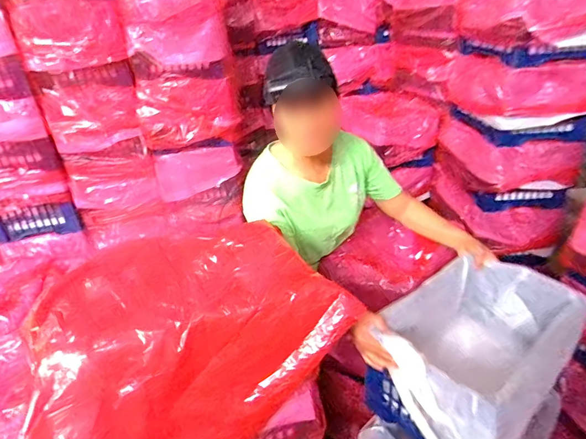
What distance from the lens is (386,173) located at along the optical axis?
1.13 meters

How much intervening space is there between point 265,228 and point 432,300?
0.45m

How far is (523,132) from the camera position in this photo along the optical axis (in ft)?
4.16

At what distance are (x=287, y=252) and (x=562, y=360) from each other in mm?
726

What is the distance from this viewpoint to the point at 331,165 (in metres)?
1.04

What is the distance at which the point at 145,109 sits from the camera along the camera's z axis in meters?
1.23

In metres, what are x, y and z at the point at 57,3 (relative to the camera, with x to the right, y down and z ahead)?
(-0.640, -0.589, 1.053)

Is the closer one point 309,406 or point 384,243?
point 309,406

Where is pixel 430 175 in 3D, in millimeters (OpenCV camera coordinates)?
(611, -196, 1745)

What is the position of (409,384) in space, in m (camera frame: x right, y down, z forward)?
(0.224, 0.317, 0.754)

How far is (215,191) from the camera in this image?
1.46 m

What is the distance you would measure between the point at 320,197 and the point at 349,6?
1.12 m

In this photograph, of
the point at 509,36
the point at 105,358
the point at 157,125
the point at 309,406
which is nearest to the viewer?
the point at 105,358

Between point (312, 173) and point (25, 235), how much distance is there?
1075mm

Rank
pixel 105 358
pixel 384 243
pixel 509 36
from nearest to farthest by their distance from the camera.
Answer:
pixel 105 358
pixel 509 36
pixel 384 243

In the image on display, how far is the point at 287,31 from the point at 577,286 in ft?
4.68

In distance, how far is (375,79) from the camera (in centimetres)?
188.9

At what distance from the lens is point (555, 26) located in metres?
1.03

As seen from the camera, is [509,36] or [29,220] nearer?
[509,36]

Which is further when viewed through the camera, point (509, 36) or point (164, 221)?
point (164, 221)

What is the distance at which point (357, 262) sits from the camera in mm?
1129

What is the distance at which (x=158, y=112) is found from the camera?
124.0 cm

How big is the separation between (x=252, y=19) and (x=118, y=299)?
1.38m
